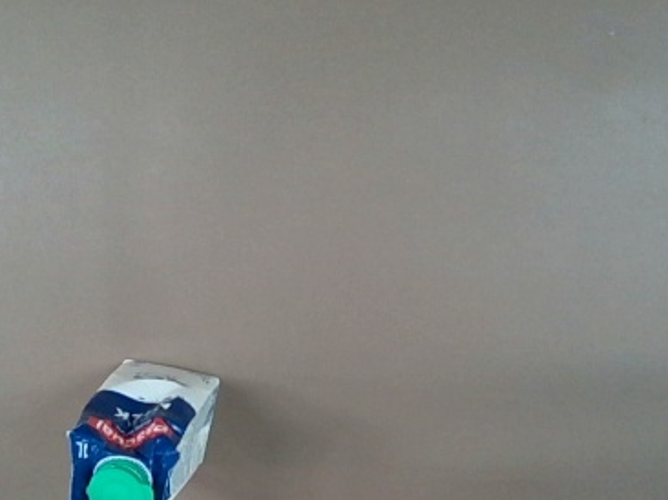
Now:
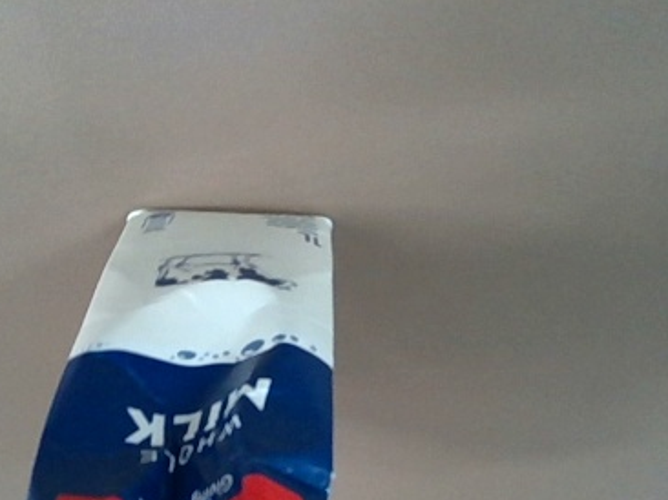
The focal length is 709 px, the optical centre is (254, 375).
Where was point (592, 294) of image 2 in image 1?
[341, 438]
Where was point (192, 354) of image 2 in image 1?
[143, 398]
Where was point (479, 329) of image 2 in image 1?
[285, 447]
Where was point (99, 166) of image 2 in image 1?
[115, 335]
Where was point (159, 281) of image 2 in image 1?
[135, 377]
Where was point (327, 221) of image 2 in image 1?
[217, 379]
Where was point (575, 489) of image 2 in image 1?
out of view
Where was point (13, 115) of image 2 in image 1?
[82, 306]
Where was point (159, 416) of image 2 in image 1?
[127, 411]
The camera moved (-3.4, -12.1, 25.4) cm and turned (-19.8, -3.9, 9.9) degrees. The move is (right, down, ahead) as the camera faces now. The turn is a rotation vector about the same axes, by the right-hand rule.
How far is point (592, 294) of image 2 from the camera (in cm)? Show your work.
Match in image 1: (341, 438)
Lens distortion: small
Corrected for the turn = (341, 438) rotated by (19.8, 3.9, -9.9) degrees = (383, 168)
Disparity in x = 383 − 592 = -209 px
Pixels from centre = 383 − 254 = 129 px
Depth = (focal length × move right − pixels from centre × move ahead) ÷ disparity = (709 × (-3.4) − 129 × 25.4) ÷ (-209) = (-2410.6 − 3276.6) ÷ (-209) = -5687.2 ÷ (-209) = 27.2 cm
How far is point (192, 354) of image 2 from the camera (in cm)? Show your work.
Match in image 1: (143, 398)
Lens distortion: small
Corrected for the turn = (143, 398) rotated by (19.8, 3.9, -9.9) degrees = (172, 163)
Disparity in y = 163 − 354 = -191 px
Pixels from centre = 163 − 375 = -212 px
Depth = (focal length × move down − pixels from centre × move ahead) ÷ disparity = (709 × (-12.1) − (-212) × 25.4) ÷ (-191) = (-8578.9 − (-5384.8)) ÷ (-191) = -3194.1 ÷ (-191) = 16.7 cm
